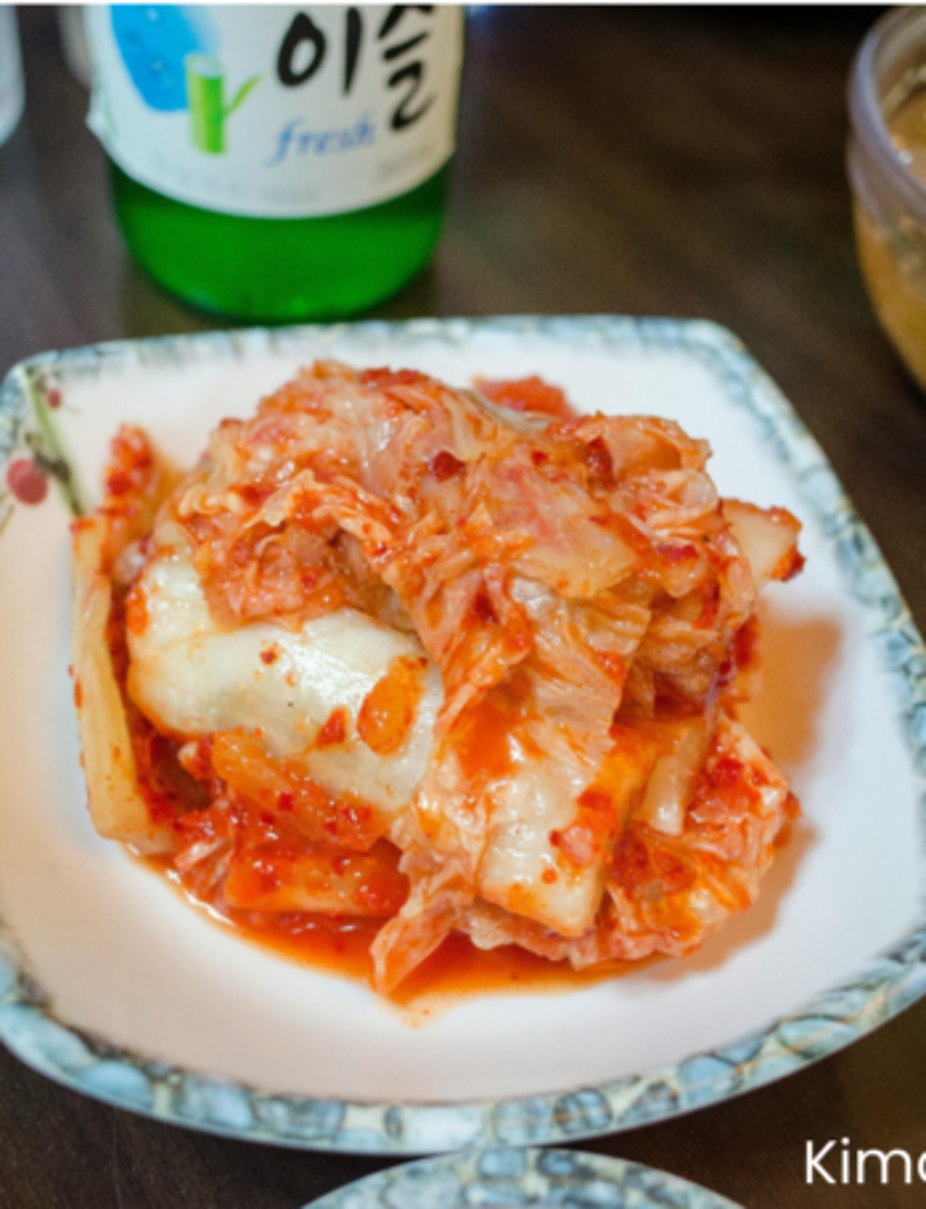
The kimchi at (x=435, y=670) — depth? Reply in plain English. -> Approximately 25.3 centimetres.
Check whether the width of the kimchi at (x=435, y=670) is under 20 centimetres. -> Yes
